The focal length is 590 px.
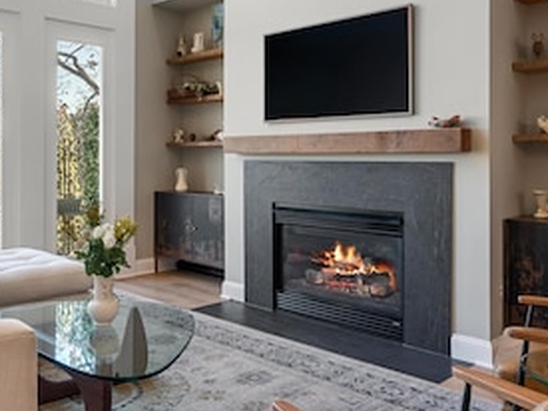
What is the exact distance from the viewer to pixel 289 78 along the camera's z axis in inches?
175

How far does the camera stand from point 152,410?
106 inches

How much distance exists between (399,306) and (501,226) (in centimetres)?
80

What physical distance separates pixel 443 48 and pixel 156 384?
102 inches

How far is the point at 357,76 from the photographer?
410cm

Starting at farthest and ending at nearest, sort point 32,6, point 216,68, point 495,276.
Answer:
point 216,68
point 32,6
point 495,276

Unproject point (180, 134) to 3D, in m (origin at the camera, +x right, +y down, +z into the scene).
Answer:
(-1.02, -0.76, 6.12)

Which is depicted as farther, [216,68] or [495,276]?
[216,68]

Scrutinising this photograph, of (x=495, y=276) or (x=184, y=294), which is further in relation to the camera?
(x=184, y=294)

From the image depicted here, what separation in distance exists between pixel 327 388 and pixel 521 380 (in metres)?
1.11

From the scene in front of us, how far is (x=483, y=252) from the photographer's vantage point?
12.1 ft

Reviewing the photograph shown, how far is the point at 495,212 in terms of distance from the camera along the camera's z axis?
3.70 metres

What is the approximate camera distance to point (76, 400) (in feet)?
9.23

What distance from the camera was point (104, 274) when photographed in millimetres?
2512

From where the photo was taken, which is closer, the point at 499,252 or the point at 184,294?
the point at 499,252

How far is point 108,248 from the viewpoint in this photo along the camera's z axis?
2.48 m

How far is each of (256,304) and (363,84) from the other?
6.25 ft

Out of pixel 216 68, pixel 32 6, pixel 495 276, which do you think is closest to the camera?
pixel 495 276

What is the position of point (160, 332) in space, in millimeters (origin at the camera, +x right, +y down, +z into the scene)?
(-525, 564, 2628)

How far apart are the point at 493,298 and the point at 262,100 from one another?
7.02 feet

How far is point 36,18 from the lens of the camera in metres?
4.91

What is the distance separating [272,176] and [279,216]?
315mm

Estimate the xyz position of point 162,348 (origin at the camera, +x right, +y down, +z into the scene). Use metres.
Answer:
(-0.47, 0.58, 2.42)
